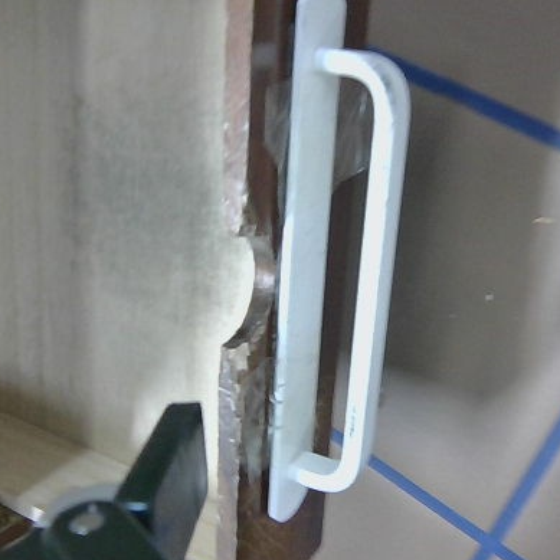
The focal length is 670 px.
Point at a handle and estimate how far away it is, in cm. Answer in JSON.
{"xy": [298, 468], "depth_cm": 26.3}
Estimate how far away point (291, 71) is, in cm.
21.6
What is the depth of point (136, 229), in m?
0.328
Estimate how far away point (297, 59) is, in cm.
21.2
